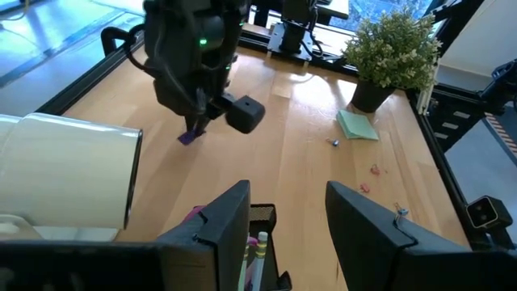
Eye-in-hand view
Compared with the jaws, the white roll at [69, 158] is off to the left.
The picture puts the white roll at [69, 158] at a depth of 21.9 cm.
